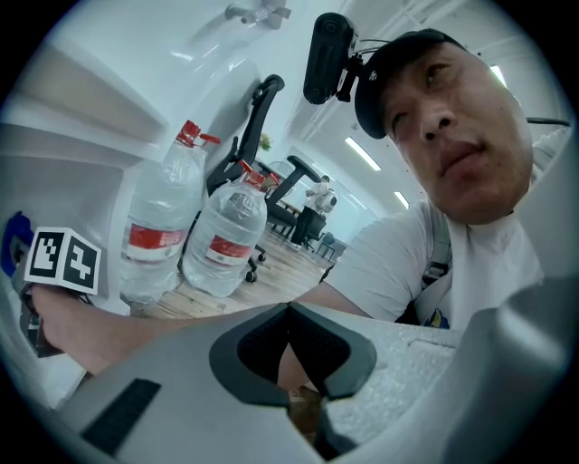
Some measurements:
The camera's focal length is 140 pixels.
Prompt: How much depth separates point <168, 235> from point <352, 227> in cm? Format: JSON
Response: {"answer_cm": 373.4}

Prompt: Quick one: how much further out is point <280, 291> than point <218, 193> in cm? Format: JSON
Response: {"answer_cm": 41.7}

Prompt: From the camera, how far is point <250, 275> in cm? Format: JSON
Response: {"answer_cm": 75.3}

Prompt: Point <255, 127> vs point <351, 222>: is the first one nearer the camera? Format: JSON
Response: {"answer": true}

Prompt: Now find how far point <280, 291> is from point <351, 222>. Answer in cm. Format: JSON
Response: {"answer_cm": 375.8}

